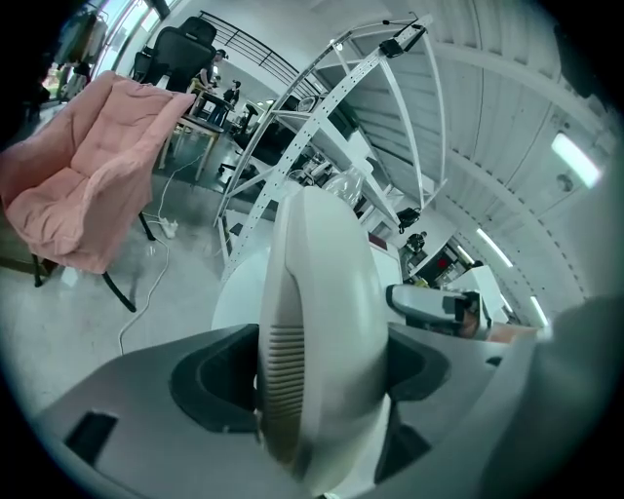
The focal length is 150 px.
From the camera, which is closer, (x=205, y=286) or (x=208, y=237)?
(x=205, y=286)

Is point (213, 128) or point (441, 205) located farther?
point (441, 205)

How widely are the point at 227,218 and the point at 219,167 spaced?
2.512 ft

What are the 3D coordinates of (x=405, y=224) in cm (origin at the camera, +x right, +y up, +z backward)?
(117.4, 30.9, -169.2)

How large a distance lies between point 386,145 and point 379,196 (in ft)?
1.94

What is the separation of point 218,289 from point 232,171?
4.746ft

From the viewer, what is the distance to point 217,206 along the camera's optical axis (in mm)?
1085

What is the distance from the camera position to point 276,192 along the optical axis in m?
0.63

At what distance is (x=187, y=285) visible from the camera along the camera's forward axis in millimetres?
683

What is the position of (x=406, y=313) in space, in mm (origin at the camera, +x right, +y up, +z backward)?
(88, -62, -120)

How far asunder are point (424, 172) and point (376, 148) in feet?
3.19

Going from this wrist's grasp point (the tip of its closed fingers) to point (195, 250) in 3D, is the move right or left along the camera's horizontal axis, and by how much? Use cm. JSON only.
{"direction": "left", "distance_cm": 84.0}

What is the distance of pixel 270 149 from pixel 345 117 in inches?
34.61

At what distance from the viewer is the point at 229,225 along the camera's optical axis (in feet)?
3.36

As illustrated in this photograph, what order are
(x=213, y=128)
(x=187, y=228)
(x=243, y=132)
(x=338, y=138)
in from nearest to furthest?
(x=338, y=138)
(x=213, y=128)
(x=187, y=228)
(x=243, y=132)

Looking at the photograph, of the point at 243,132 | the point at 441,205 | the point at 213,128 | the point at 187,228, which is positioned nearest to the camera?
the point at 213,128

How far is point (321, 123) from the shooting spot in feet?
1.56

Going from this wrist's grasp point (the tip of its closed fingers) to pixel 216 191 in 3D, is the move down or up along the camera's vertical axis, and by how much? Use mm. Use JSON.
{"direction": "up", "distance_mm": 518}

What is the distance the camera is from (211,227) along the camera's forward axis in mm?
1119

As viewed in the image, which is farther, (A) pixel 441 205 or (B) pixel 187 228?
(A) pixel 441 205

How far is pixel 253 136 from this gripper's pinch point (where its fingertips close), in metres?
1.18

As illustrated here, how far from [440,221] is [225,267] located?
5884 millimetres

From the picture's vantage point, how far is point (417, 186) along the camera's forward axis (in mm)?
1306

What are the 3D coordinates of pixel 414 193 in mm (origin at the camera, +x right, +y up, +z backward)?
(1246, 682, -1533)

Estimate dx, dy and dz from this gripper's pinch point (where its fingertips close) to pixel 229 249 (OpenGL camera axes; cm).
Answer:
(-59.4, 5.1, -82.8)

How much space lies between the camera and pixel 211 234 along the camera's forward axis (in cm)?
107.0

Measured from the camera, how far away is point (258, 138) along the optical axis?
840mm
